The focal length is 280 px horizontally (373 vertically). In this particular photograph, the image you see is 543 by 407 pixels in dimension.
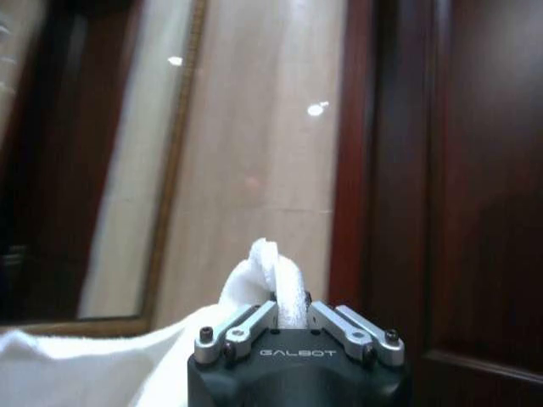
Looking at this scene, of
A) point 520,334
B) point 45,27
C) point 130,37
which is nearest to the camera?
point 520,334

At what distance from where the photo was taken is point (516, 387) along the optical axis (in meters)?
0.505

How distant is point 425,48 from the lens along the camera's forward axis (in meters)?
0.694

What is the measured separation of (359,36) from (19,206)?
1402 mm

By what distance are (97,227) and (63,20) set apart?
31.01 inches

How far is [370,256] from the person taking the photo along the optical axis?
64.5cm

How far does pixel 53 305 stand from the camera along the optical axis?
950 mm

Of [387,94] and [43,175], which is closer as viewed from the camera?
[387,94]

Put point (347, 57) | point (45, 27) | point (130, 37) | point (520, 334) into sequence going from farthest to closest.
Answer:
point (45, 27), point (130, 37), point (347, 57), point (520, 334)

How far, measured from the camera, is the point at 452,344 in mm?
557

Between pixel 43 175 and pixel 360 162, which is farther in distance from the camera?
pixel 43 175

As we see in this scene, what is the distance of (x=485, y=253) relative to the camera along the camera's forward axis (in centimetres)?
56.2

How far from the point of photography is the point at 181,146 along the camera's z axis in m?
0.708

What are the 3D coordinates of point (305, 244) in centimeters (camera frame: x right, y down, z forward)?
(7.0, 6.6, 63.7)

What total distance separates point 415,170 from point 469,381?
1.126 feet

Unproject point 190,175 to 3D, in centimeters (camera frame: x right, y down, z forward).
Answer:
(-24.0, -6.5, 79.2)

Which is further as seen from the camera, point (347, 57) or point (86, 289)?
point (86, 289)

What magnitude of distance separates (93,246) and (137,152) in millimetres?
276

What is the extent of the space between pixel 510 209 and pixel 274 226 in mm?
497

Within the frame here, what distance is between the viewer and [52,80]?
1.222m

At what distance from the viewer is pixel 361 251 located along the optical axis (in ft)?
1.893

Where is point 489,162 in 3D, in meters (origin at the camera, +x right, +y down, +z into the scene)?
(0.463, -0.070, 0.590)

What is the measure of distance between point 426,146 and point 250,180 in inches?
17.06
